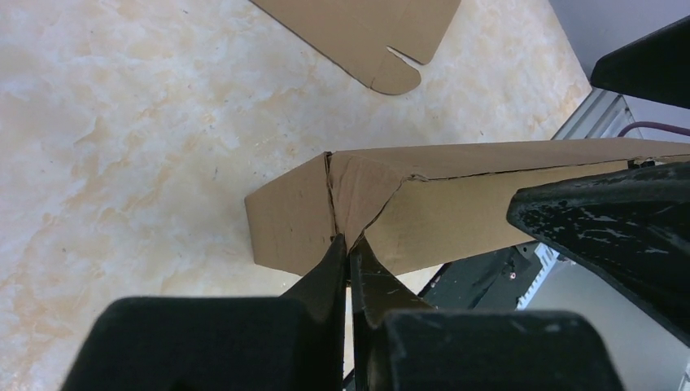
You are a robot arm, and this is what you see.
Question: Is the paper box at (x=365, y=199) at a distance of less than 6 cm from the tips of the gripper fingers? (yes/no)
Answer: Yes.

